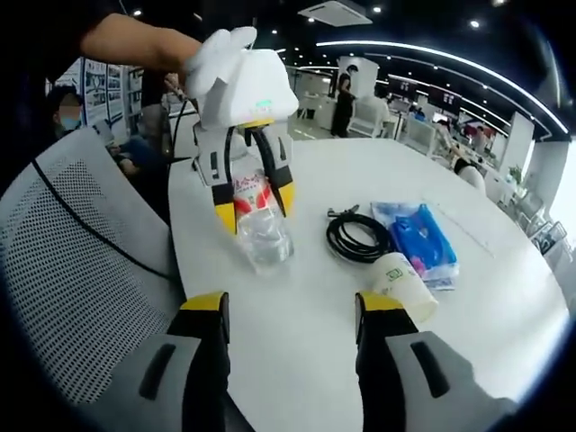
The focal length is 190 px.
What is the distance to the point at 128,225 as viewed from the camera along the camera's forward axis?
0.164 m

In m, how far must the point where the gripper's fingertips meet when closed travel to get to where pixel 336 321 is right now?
0.096

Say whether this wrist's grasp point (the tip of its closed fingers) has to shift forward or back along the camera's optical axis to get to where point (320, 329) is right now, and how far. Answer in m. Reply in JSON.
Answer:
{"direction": "forward", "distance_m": 0.048}

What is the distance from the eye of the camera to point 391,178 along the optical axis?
1.662 ft

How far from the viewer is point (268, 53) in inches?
3.65

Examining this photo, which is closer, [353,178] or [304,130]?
[353,178]

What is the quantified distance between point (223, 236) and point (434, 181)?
710 mm

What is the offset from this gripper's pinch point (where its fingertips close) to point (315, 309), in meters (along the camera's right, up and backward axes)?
(0.017, -0.055, -0.069)

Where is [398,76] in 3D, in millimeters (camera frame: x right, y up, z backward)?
(3065, 3900, -3726)

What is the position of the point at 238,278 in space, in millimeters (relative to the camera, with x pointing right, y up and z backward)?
(-65, -82, -220)

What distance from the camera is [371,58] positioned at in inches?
153.38

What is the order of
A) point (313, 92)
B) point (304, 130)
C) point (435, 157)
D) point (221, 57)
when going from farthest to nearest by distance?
point (313, 92) > point (304, 130) > point (435, 157) > point (221, 57)

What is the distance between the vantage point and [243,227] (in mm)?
207

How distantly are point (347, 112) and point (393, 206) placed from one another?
3293 mm

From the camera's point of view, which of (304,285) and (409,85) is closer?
(304,285)

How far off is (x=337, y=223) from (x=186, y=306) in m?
0.255

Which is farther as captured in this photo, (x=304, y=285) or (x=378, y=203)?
(x=378, y=203)

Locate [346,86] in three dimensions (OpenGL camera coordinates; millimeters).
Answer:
(975, 2222, -2728)

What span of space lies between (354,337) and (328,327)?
1.27 inches

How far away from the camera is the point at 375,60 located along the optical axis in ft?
12.760

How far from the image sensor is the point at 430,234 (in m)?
0.250

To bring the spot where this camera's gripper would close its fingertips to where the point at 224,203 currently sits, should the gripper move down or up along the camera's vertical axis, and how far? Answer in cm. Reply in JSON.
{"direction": "up", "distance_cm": 6.4}

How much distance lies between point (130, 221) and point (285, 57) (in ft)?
21.883

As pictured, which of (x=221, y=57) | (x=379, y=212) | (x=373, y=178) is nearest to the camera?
(x=221, y=57)

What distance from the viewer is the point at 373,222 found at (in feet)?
0.988

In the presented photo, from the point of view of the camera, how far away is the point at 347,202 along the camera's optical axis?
37.6cm

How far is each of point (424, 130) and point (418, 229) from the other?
7.383ft
